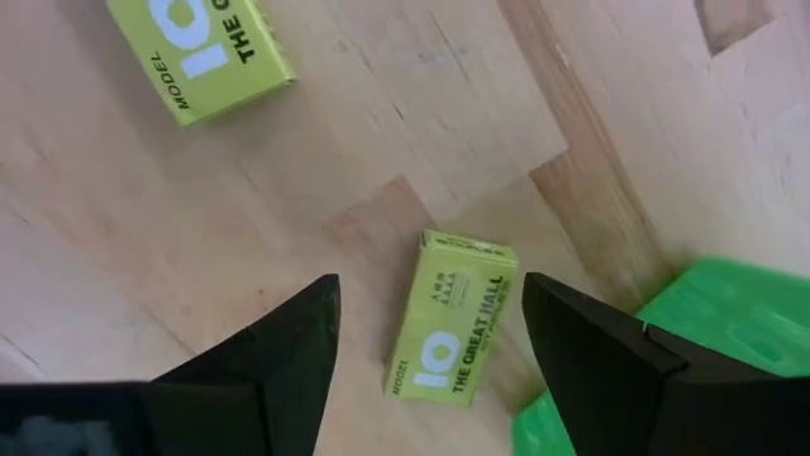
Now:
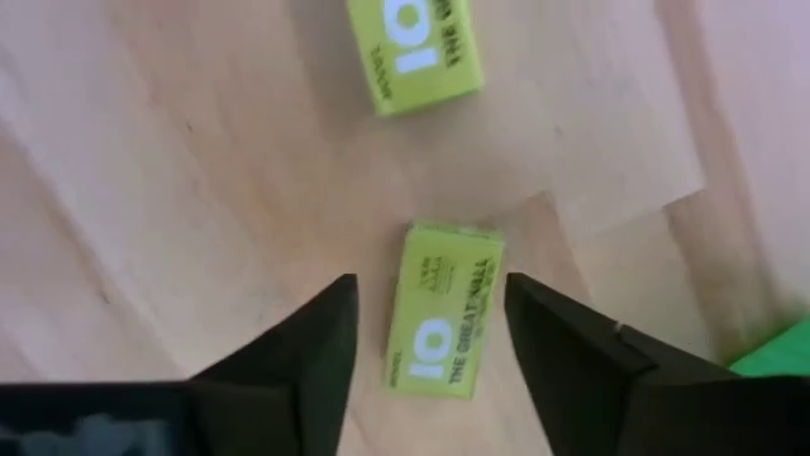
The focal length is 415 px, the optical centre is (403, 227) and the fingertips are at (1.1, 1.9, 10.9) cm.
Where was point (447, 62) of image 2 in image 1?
[241, 58]
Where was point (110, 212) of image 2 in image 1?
out of view
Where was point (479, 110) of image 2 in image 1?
[307, 100]
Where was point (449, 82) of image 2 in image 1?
[251, 80]
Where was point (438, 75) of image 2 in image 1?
[235, 73]
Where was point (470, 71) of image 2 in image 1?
[271, 64]
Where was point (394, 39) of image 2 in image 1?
[172, 41]
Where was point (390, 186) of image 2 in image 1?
[231, 195]
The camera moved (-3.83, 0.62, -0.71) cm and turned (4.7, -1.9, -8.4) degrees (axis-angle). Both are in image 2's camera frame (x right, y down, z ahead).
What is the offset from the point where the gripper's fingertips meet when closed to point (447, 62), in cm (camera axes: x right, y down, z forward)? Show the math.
Same point in image 1: (241, 58)
Lens distortion: small
Without the rotation = (241, 58) rotated by (-4.7, 1.9, 8.4) degrees = (284, 78)
Parallax in x = 284 - 447 = -163 px
Pixels from centre = 284 - 403 = -119 px
Depth = (focal length · move right - pixels from centre · move ahead) / parallax = (415 · (-3.83) - (-119) · (-0.71)) / (-163) = (-1589.45 - 84.49) / (-163) = -1673.94 / (-163) = 10.3 cm
Right of the camera = (x - centre x) · depth / focal length = (447 - 403) · 10.3 / 415 = 1.1 cm
Down from the camera = (y - centre y) · depth / focal length = (62 - 227) · 10.3 / 415 = -4.1 cm
Offset = (right, down, depth) - fingertips = (1.1, -4.1, 10.3) - (1.1, 1.9, 10.9) = (0.0, -6.0, -0.6) cm
Is that point where the fingertips would close? no
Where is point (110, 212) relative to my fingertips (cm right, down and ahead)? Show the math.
Same point in image 1: out of view, so can't triangulate
Depth ≈ 12.3 cm
Right of the camera = (x - centre x) · depth / focal length = (110 - 403) · 12.3 / 415 = -8.7 cm
Down from the camera = (y - centre y) · depth / focal length = (212 - 227) · 12.3 / 415 = -0.4 cm
Offset = (right, down, depth) - fingertips = (-8.7, -0.4, 12.3) - (1.1, 1.9, 10.9) = (-9.8, -2.3, 1.4) cm
Is that point where the fingertips would close? no
